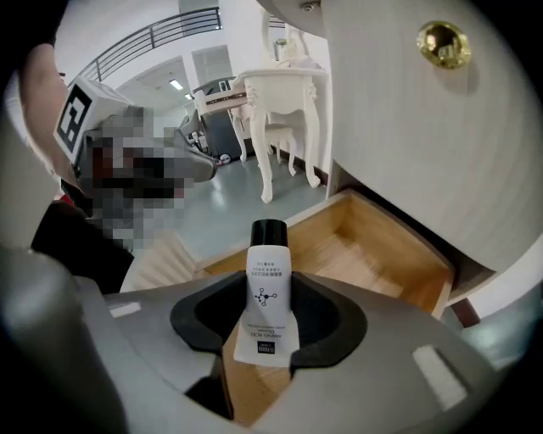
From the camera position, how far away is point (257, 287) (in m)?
0.088

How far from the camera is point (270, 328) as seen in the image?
80mm

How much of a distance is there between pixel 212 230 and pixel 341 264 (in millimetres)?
768

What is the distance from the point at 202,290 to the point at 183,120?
265.1 cm

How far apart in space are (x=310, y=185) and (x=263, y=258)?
935 millimetres

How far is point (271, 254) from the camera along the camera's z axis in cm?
9.6

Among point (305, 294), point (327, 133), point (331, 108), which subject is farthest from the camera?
point (327, 133)

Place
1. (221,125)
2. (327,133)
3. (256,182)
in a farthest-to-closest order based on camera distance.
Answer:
1. (221,125)
2. (256,182)
3. (327,133)

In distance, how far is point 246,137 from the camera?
1.499 m

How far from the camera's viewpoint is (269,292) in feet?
0.290

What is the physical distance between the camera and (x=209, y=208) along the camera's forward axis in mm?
962

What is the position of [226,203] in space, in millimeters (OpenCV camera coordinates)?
(-340, -81, 966)

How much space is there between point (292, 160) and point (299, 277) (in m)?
1.065

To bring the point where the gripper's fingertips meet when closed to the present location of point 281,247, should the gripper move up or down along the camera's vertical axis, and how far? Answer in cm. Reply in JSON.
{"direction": "up", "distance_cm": 2.7}

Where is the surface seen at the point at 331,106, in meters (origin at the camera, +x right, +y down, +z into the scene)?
(0.350, -0.624, 0.568)

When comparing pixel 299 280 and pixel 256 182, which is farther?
pixel 256 182

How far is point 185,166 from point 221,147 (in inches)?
68.65

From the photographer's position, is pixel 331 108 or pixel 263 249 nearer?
pixel 263 249

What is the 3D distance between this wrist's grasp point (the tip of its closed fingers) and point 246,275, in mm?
18

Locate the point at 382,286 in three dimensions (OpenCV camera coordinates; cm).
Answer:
(20.9, 13.5, 17.6)

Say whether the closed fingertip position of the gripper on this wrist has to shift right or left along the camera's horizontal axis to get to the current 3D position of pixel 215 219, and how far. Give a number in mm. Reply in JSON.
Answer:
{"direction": "left", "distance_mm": 378}

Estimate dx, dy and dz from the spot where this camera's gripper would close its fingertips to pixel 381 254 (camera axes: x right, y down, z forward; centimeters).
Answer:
(21.7, 2.4, 8.6)

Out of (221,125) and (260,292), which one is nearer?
(260,292)

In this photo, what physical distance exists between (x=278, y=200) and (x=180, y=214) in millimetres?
857

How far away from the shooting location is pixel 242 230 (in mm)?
759

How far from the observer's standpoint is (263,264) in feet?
0.306

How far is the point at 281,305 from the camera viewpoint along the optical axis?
0.283 feet
